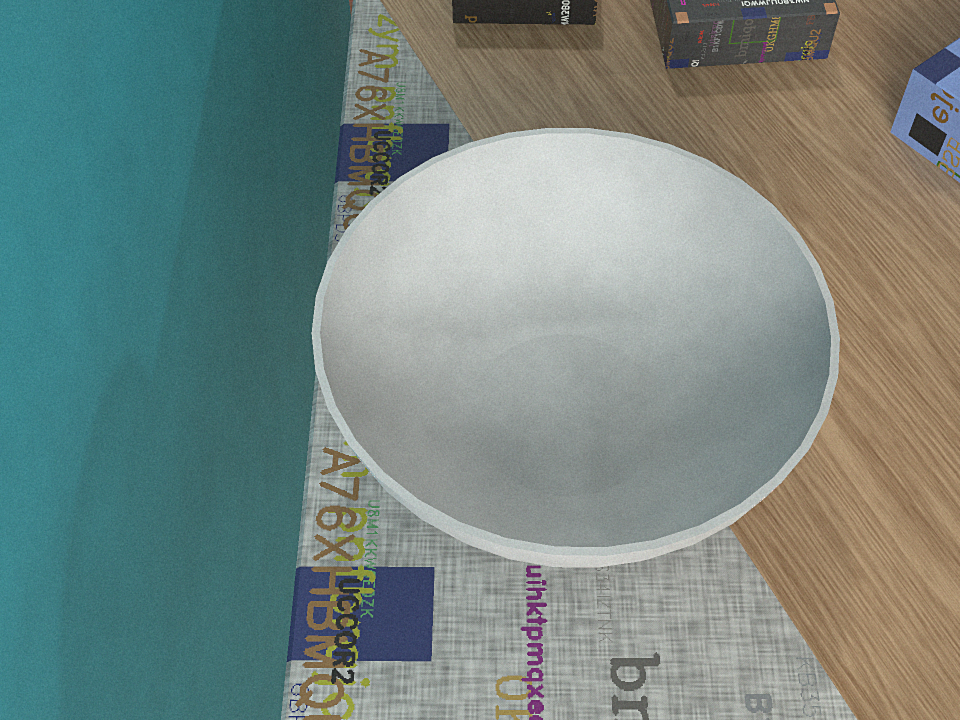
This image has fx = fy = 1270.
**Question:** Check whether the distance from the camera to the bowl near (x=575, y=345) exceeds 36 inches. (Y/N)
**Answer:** N

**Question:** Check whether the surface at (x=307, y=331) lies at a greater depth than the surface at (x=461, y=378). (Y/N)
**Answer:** Y

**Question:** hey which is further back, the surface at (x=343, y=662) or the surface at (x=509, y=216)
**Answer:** the surface at (x=509, y=216)

